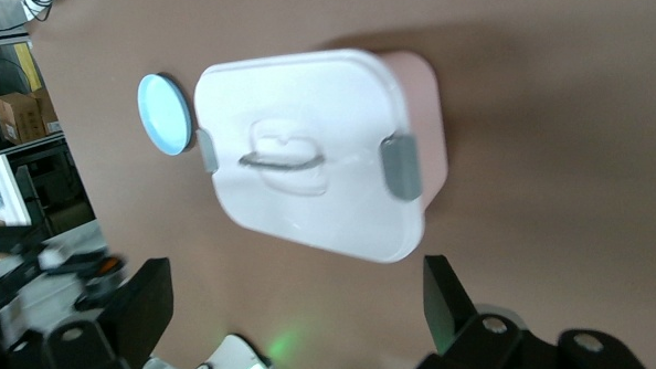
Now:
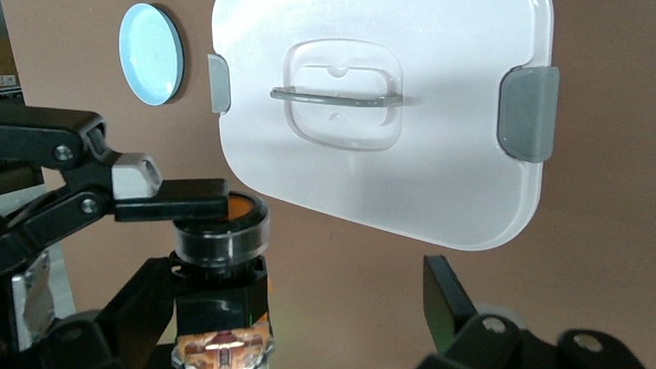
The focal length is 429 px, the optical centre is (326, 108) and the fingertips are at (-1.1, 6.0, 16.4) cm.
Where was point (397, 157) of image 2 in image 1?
[329, 200]
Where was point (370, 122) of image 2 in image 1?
[309, 176]
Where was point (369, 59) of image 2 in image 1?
[301, 131]
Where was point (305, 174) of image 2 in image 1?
[274, 213]
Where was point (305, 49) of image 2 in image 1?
[260, 124]
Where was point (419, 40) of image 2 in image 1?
[327, 119]
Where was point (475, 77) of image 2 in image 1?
[365, 145]
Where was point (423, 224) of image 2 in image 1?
[354, 246]
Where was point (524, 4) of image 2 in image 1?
[382, 96]
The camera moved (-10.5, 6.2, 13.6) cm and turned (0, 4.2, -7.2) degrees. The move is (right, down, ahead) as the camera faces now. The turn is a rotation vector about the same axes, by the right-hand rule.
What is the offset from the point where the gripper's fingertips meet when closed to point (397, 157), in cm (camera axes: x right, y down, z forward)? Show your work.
Match in image 1: (329, 200)
Lens distortion: small
Corrected for the turn = (329, 200) rotated by (0, -4.2, 7.2) degrees = (286, 198)
Shift in x = 286 − 397 = -111 px
Pixels from centre = 286 − 326 = -40 px
Depth = (focal length × move right − pixels from centre × move ahead) / shift = (429 × (-10.5) − (-40) × 13.6) / (-111) = (-4504.5 − (-544)) / (-111) = -3960.5 / (-111) = 35.7 cm
Right of the camera = (x − centre x) × depth / focal length = (397 − 326) × 35.7 / 429 = 5.9 cm
Down from the camera = (y − centre y) × depth / focal length = (157 − 108) × 35.7 / 429 = 4.1 cm
Offset = (right, down, depth) − fingertips = (5.9, 4.1, 35.7) − (-1.1, 6.0, 16.4) = (7.0, -1.9, 19.3) cm
Between the fingers? no
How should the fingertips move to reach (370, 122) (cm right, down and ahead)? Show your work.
Match in image 1: (309, 176)
Lens distortion: small
Corrected for the turn = (309, 176) rotated by (0, -4.2, 7.2) degrees = (269, 172)
Shift in x = 269 − 370 = -101 px
Pixels from centre = 269 − 326 = -57 px
Depth = (focal length × move right − pixels from centre × move ahead) / shift = (429 × (-10.5) − (-57) × 13.6) / (-101) = (-4504.5 − (-775.2)) / (-101) = -3729.3 / (-101) = 36.9 cm
Right of the camera = (x − centre x) × depth / focal length = (370 − 326) × 36.9 / 429 = 3.8 cm
Down from the camera = (y − centre y) × depth / focal length = (122 − 108) × 36.9 / 429 = 1.2 cm
Offset = (right, down, depth) − fingertips = (3.8, 1.2, 36.9) − (-1.1, 6.0, 16.4) = (4.9, -4.8, 20.5) cm
Between the fingers? no
